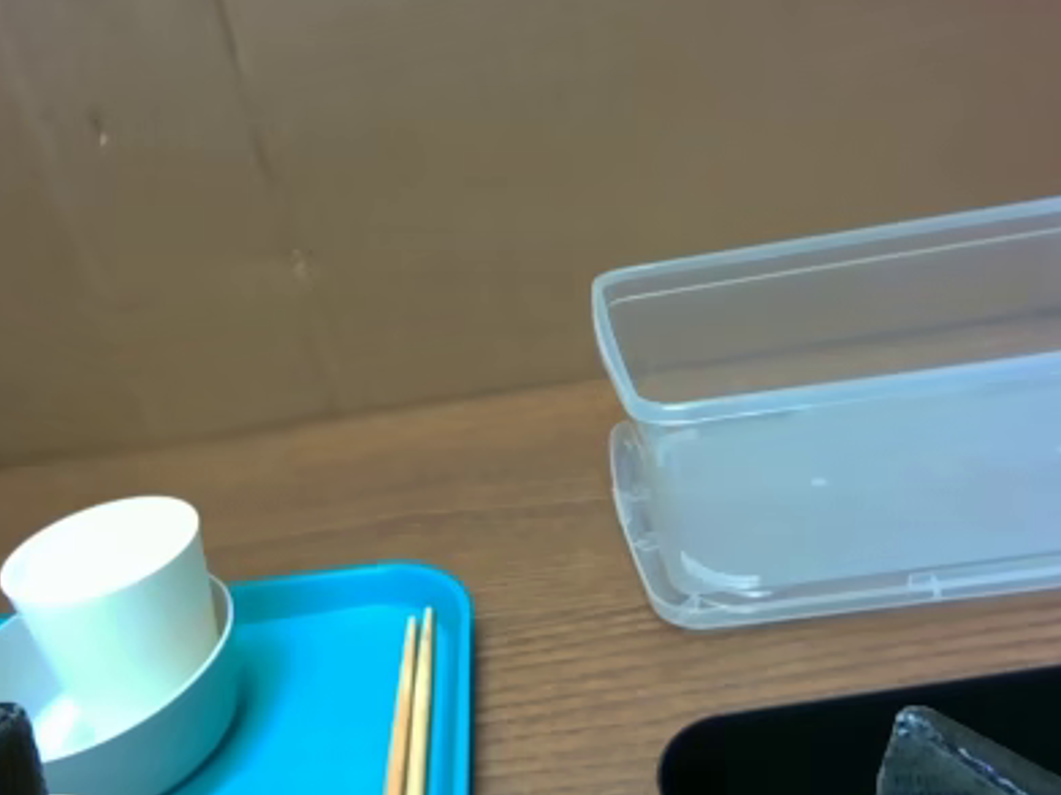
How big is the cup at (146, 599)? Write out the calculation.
True size ≈ 6.8 cm
Edges: (38, 648), (208, 571)
Size in pixels = √((208 − 38)² + (648 − 571)²) = 187 px
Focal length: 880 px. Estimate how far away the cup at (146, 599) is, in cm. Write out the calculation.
Depth = focal length × true size / size in pixels = 880 × 6.8 / 187 = 32.0 cm
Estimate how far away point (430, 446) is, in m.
0.583
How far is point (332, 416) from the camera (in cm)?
65.6
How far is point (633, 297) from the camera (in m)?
0.473
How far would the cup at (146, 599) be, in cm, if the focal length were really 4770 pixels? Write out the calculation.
Depth = focal length × true size / size in pixels = 4770 × 6.8 / 187 = 173.5 cm
